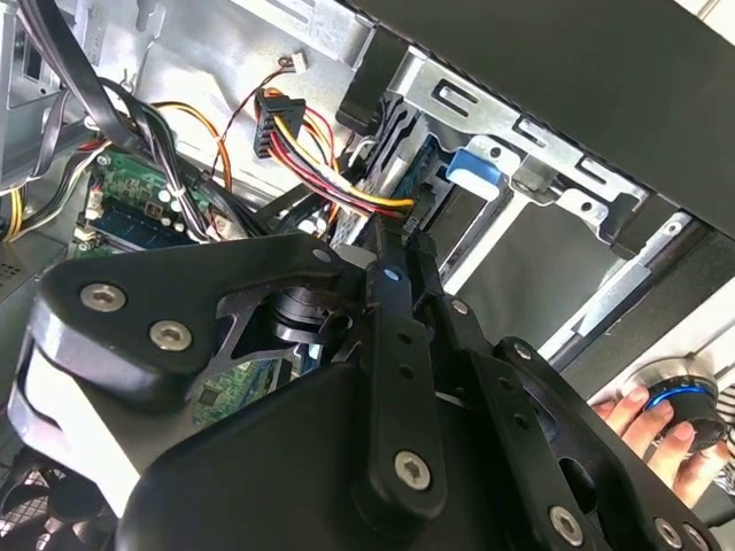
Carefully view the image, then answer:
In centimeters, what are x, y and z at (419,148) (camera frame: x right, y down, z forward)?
(1.8, -4.1, 14.9)

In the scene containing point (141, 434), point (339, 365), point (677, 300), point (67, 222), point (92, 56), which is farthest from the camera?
point (67, 222)

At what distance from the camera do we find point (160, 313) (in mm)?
72

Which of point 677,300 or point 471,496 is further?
point 677,300

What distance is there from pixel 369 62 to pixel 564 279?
0.133m

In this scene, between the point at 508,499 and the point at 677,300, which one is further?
the point at 677,300

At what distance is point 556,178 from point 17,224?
32.4cm

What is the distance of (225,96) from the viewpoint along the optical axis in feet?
0.926

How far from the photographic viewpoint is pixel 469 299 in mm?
287

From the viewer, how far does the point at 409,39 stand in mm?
109

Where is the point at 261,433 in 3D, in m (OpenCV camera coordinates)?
(-0.015, 0.023, 0.065)

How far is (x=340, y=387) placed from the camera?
0.263 feet

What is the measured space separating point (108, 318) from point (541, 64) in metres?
0.107

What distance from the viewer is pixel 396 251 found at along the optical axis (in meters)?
0.134

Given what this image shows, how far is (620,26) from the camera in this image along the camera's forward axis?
0.104 meters

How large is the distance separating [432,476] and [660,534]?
4.6 cm

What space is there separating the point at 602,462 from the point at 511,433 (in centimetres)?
2.9

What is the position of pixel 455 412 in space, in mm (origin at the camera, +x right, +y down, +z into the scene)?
(18, 27, 89)

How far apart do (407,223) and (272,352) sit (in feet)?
0.228

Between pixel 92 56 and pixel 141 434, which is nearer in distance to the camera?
pixel 141 434

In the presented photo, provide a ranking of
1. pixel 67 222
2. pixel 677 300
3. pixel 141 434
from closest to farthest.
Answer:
pixel 141 434
pixel 677 300
pixel 67 222

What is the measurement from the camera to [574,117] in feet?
0.378

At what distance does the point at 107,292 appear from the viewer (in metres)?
0.071
